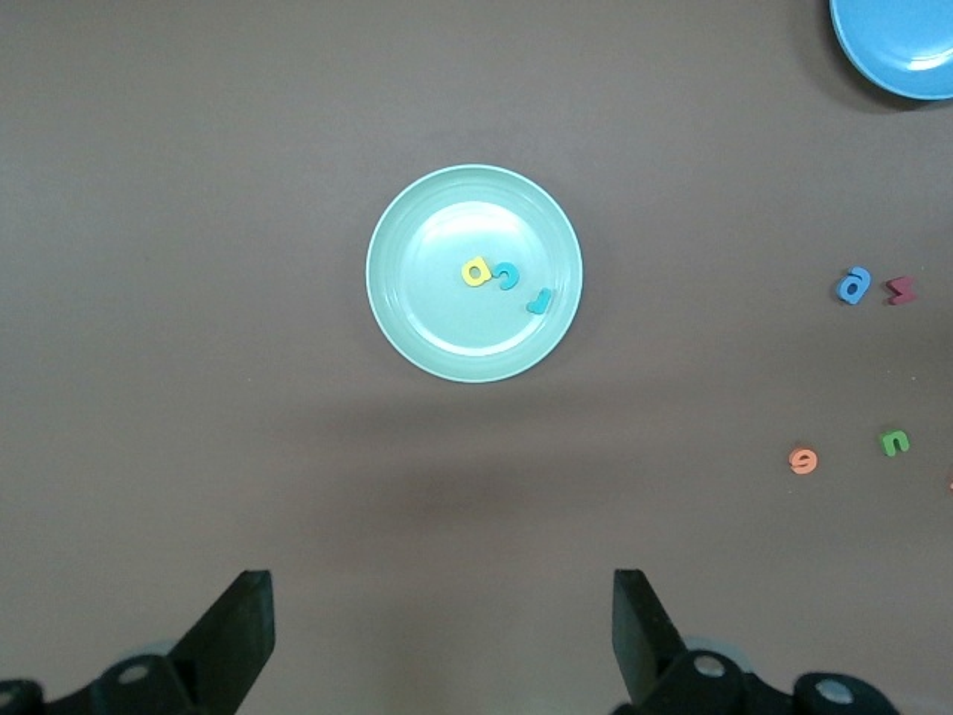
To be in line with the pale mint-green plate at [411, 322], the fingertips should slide 5.6 centimetres to the left.
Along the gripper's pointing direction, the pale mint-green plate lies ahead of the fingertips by 39.1 centimetres.
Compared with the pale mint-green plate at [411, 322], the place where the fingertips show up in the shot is lower.
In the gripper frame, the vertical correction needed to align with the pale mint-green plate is 6.8 centimetres up.
